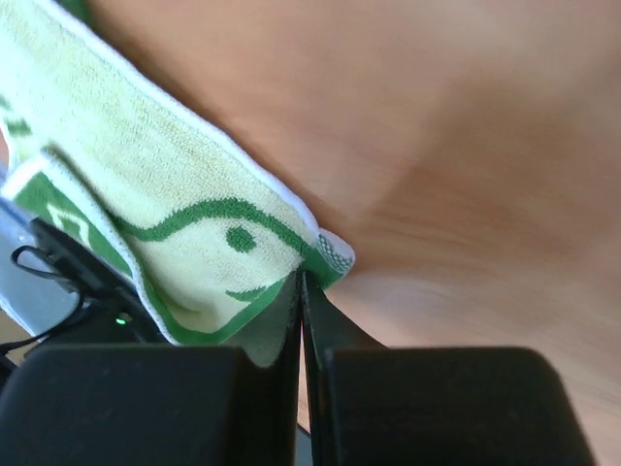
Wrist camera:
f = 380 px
Operator: What is the distance between the camera and the point at 86,193?
Robot: Around 0.170 m.
Operator: Estimate the camera's range to the point at 76,358.
Robot: Around 0.034 m.
Operator: Who's closer to the camera, the point at 407,324 or the point at 592,117?
Robot: The point at 592,117.
Operator: I'd like to know which is nearer the camera: the point at 68,191 or the point at 558,49.
Robot: The point at 558,49.
Operator: Checking: how far is the point at 40,338 from my camera right now?
Robot: Around 0.234 m.
